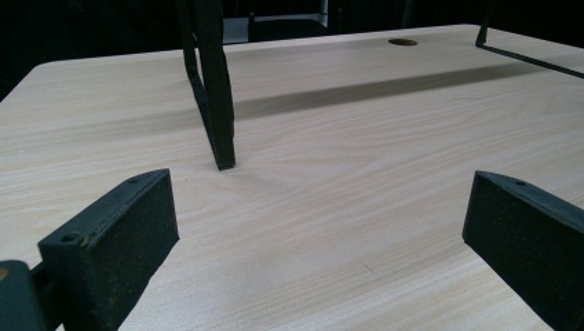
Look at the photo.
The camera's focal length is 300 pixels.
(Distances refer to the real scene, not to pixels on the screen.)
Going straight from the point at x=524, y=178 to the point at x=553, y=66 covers 12.1 inches.
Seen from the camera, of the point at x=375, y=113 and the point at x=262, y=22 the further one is the point at x=262, y=22.
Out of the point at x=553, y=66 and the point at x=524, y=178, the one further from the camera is the point at x=553, y=66.
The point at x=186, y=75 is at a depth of 14.6 inches.
